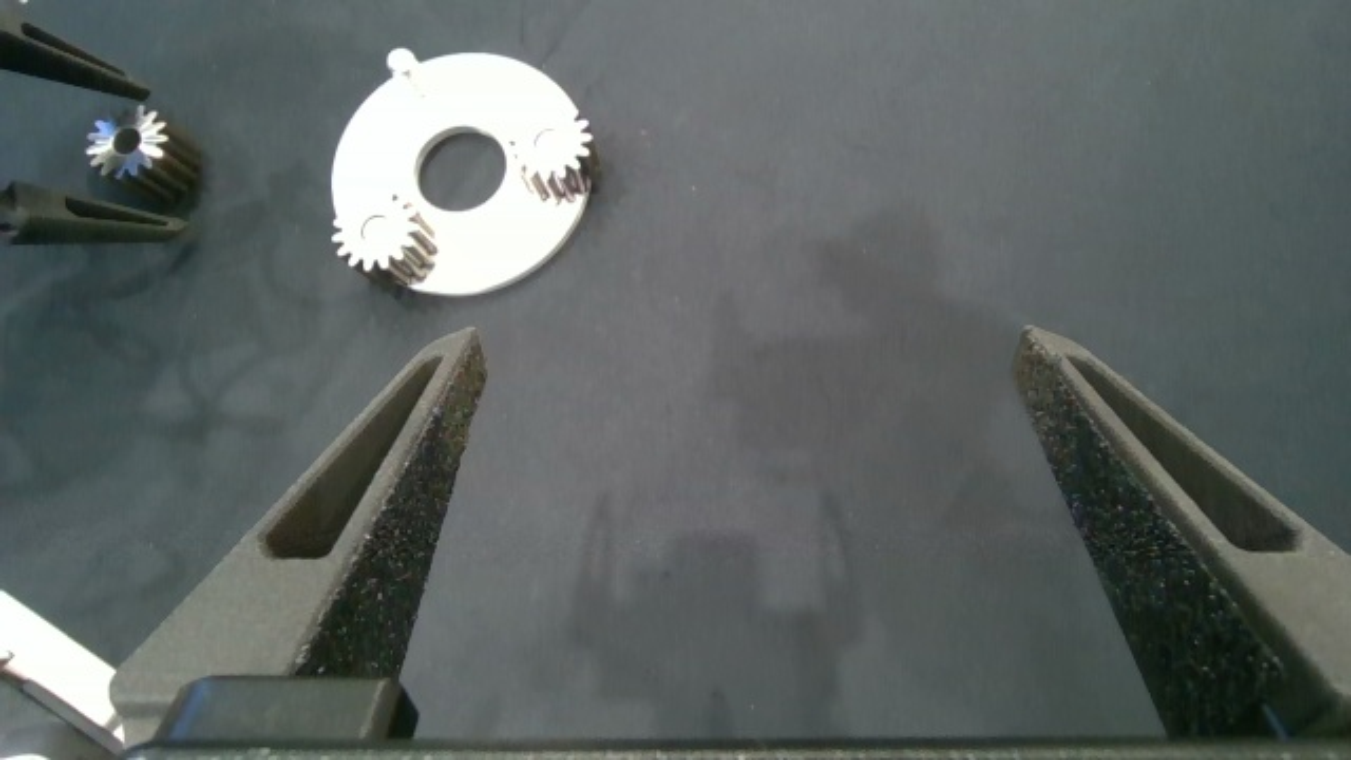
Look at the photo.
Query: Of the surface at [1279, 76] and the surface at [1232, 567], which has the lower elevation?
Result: the surface at [1279, 76]
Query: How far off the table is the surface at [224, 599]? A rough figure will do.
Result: ~10 inches
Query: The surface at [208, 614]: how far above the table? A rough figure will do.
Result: ~10 inches
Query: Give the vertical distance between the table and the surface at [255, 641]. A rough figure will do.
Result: ~10 inches
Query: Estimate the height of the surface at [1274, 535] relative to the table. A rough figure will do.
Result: ~10 inches
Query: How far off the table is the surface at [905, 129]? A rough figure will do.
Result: ~0 inches
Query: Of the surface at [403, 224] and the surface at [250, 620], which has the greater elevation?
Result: the surface at [250, 620]
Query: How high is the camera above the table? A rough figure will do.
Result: ~13 inches
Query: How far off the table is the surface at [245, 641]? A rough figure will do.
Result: ~10 inches
